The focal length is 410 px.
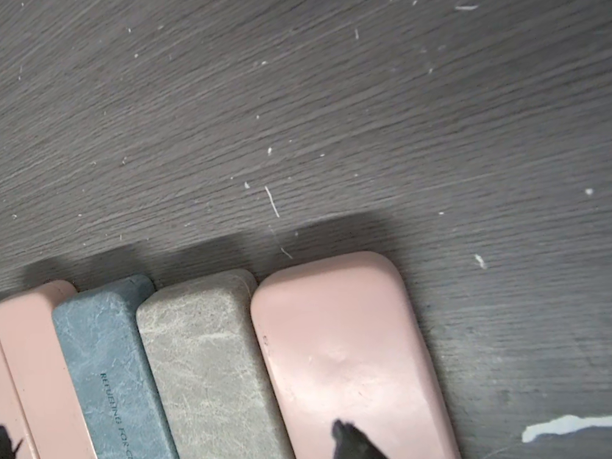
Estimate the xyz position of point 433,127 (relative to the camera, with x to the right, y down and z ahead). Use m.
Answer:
(0.051, -0.041, 0.198)

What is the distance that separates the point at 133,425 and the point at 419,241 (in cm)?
19.1

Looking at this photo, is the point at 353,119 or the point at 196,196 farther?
the point at 196,196

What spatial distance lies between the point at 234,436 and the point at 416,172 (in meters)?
0.154

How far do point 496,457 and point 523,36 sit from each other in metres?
0.168

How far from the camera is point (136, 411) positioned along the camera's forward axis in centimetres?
23.6

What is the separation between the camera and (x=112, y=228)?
255 millimetres

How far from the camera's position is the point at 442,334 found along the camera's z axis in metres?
0.215

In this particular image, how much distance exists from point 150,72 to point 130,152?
0.156ft

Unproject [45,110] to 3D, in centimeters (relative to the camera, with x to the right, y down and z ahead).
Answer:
(-18.0, -7.8, 24.7)

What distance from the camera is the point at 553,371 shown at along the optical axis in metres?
0.208

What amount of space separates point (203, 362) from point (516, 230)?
0.153m

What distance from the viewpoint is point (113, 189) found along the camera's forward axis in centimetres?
24.7

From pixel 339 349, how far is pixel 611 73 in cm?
13.6

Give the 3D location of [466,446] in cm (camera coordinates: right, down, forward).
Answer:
(6.9, 9.3, 22.3)

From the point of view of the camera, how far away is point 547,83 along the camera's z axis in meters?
0.186

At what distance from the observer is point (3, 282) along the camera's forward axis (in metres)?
0.298

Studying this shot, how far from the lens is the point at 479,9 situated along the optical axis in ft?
0.607

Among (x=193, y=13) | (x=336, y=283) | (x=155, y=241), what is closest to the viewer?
(x=336, y=283)

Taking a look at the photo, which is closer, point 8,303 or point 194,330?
point 194,330

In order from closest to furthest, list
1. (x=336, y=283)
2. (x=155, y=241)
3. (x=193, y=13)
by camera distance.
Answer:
(x=336, y=283)
(x=193, y=13)
(x=155, y=241)

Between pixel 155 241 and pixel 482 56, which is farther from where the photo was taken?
pixel 155 241

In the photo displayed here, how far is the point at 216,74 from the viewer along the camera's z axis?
215 mm
